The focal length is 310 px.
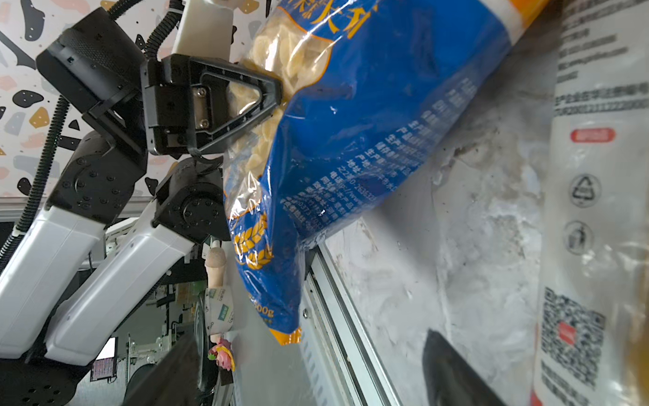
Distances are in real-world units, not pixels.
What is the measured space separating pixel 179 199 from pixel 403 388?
0.26 meters

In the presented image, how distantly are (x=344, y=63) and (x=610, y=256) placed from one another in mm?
107

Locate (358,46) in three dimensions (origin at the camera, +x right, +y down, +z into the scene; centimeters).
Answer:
(1.3, -5.8, 12.0)

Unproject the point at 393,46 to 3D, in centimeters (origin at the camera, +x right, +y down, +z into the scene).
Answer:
(2.7, -5.7, 11.8)

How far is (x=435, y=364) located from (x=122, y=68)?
11.38 inches

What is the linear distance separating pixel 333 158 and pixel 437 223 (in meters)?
0.09

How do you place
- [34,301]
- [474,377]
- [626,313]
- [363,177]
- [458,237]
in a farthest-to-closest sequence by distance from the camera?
[34,301] → [458,237] → [363,177] → [626,313] → [474,377]

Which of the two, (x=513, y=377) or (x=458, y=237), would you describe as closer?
(x=513, y=377)

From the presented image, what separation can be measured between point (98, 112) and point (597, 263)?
1.095 ft

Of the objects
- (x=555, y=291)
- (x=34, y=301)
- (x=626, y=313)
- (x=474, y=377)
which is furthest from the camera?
(x=34, y=301)

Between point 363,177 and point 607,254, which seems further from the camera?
point 363,177

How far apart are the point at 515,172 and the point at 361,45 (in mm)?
96

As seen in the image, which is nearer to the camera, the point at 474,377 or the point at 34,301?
the point at 474,377

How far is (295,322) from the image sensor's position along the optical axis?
0.18 m

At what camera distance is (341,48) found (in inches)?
4.89

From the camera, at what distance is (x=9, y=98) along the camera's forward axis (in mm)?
486

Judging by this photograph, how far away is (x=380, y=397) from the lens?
10.05 inches

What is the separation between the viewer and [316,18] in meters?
0.13

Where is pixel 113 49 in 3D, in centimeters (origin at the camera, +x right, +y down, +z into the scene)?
(-17.4, -11.8, 23.9)

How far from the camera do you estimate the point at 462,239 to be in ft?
0.60

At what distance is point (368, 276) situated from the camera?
0.26 metres

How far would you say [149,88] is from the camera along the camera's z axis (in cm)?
20.5

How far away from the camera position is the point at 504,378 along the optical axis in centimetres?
16.7
